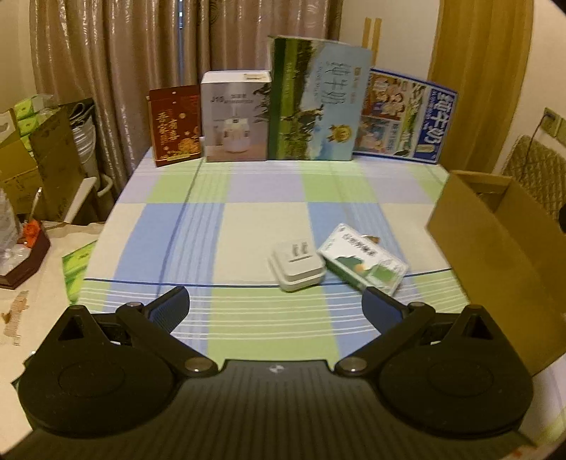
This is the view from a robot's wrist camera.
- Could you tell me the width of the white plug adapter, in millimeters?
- Around 65 millimetres, I'd say.
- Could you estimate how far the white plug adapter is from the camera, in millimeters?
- It's roughly 322 millimetres from the lens.
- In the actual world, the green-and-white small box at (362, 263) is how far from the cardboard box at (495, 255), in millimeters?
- I'd say 195 millimetres.
